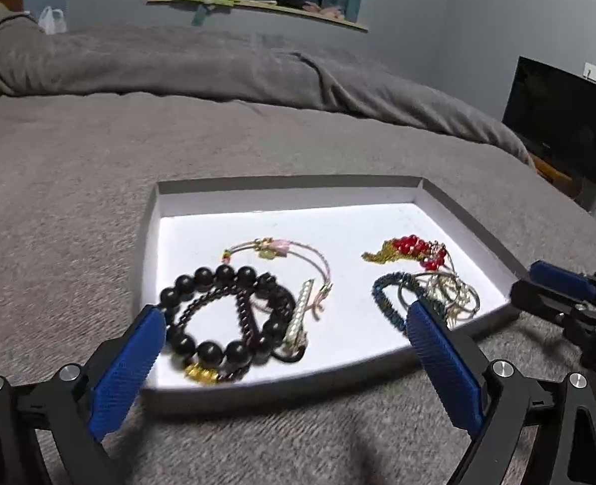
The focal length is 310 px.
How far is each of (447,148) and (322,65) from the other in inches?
14.00

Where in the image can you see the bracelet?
(227, 316)

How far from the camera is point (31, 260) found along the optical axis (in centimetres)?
17.8

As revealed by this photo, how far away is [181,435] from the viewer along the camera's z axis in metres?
0.12

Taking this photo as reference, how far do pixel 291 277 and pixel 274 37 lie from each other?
117.1 centimetres

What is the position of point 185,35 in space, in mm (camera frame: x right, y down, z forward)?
(-396, -723, 860)

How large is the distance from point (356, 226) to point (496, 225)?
21.8 cm

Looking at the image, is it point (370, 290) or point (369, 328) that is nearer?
point (369, 328)

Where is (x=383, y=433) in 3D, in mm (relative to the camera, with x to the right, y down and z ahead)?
(46, 102, 137)

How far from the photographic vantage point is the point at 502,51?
1.45 m

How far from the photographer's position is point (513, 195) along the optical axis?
0.47m

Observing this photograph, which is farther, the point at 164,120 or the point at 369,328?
the point at 164,120

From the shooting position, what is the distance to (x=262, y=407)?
142 millimetres

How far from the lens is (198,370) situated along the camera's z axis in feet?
0.49

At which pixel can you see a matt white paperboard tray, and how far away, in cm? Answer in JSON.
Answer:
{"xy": [287, 186], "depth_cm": 28.9}

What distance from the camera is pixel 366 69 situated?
0.72 meters

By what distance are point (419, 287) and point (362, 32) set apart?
2.38m

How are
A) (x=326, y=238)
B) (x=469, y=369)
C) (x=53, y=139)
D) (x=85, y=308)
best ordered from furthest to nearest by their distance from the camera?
(x=53, y=139) > (x=326, y=238) > (x=85, y=308) > (x=469, y=369)

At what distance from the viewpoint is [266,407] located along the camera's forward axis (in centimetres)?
14.3
